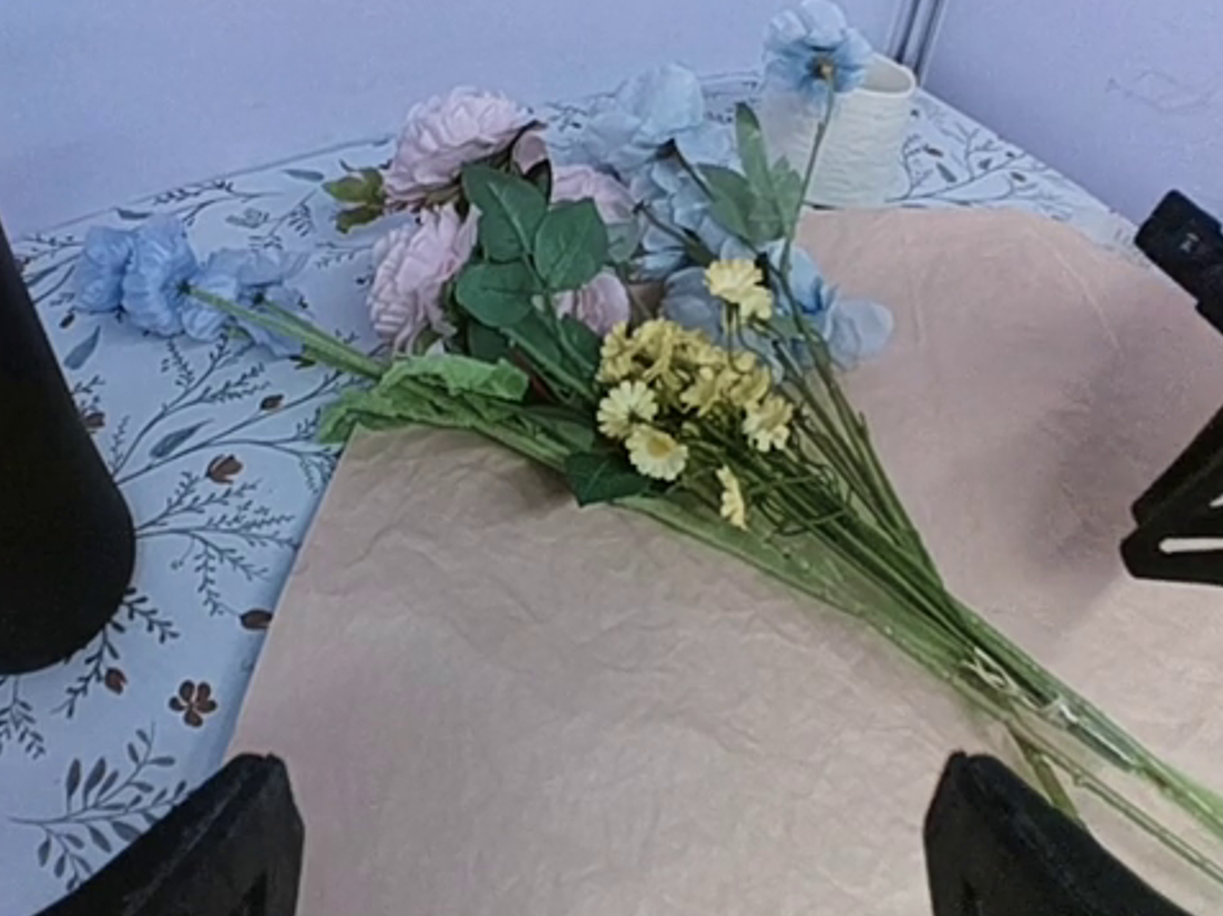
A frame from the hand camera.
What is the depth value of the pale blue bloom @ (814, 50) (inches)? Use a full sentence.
The camera's distance to the pale blue bloom @ (814, 50) comes out to 17.0 inches.
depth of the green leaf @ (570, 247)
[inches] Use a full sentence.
The distance between the lens and the green leaf @ (570, 247) is 14.2 inches.
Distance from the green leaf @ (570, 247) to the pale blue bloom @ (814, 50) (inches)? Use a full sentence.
The real-world distance between the pale blue bloom @ (814, 50) and the green leaf @ (570, 247) is approximately 7.3 inches.
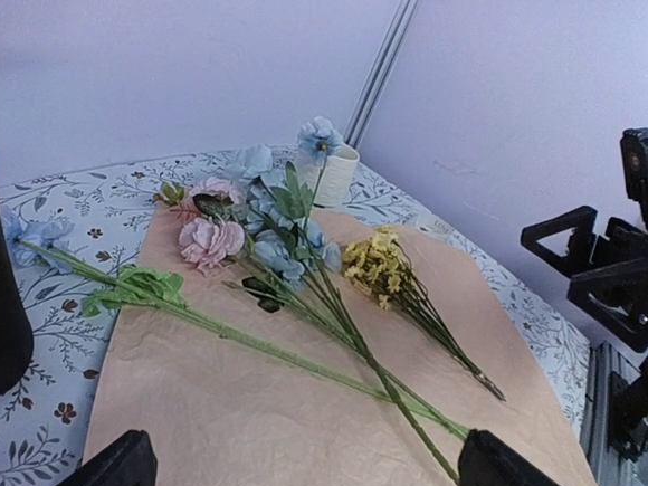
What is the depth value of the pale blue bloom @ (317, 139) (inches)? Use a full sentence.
The camera's distance to the pale blue bloom @ (317, 139) comes out to 18.5 inches.
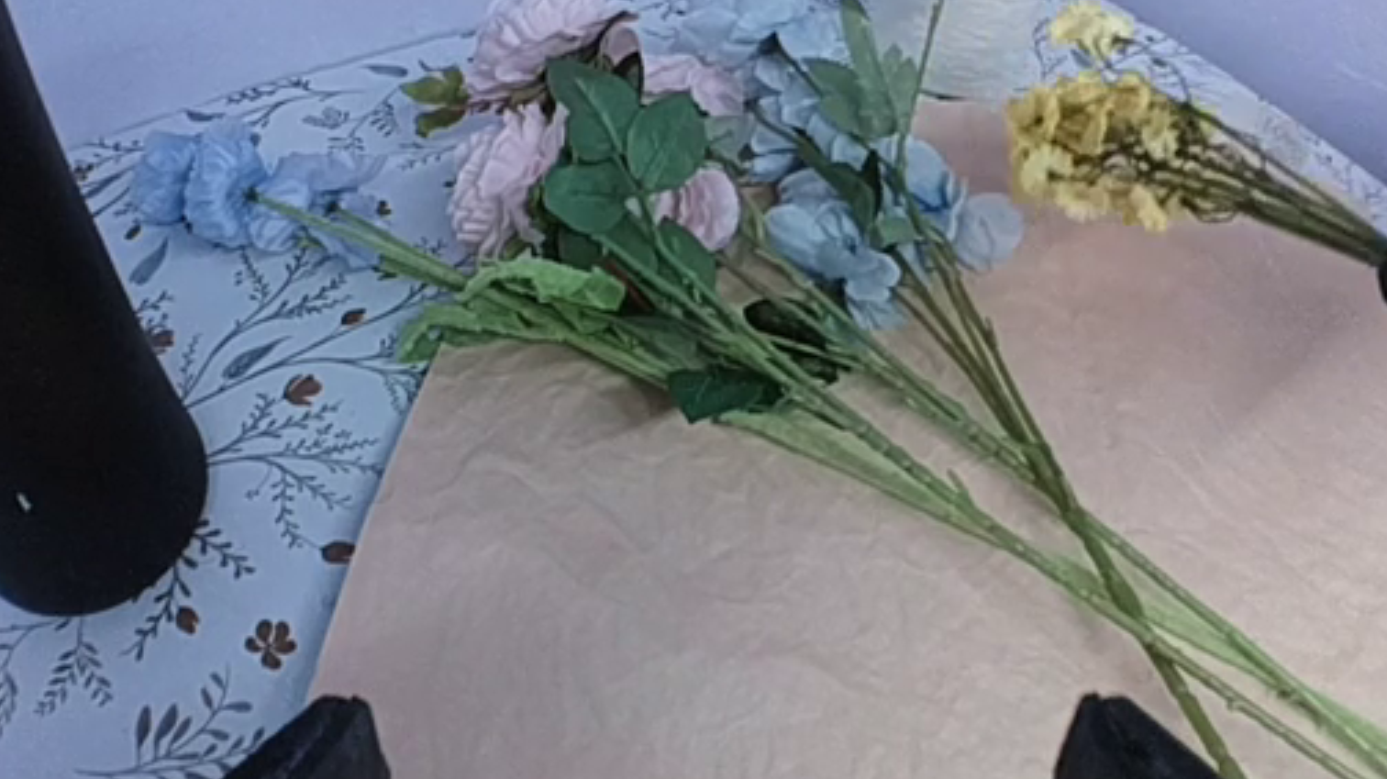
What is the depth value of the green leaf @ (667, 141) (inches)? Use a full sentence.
The camera's distance to the green leaf @ (667, 141) comes out to 14.0 inches.
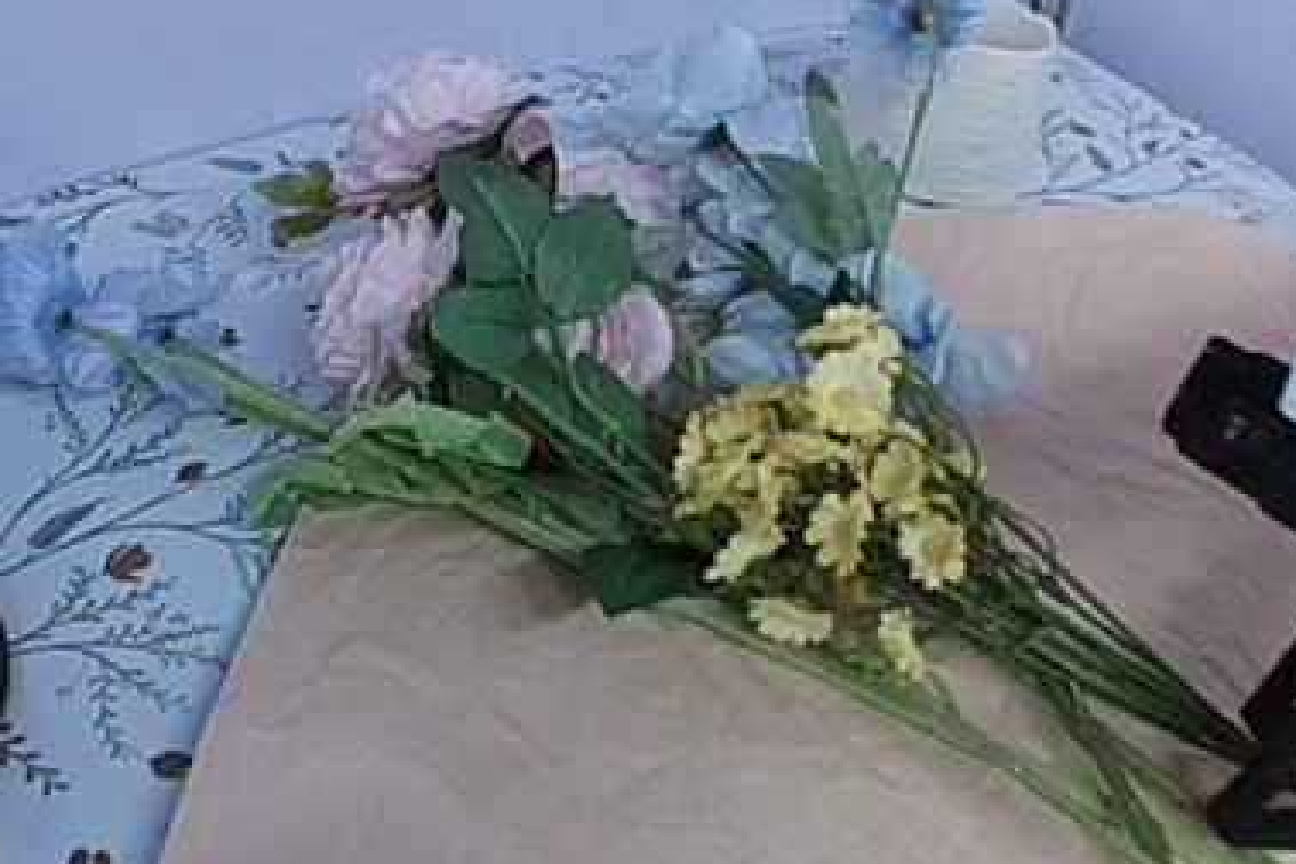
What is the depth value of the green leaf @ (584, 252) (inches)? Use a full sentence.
The camera's distance to the green leaf @ (584, 252) comes out to 14.0 inches.
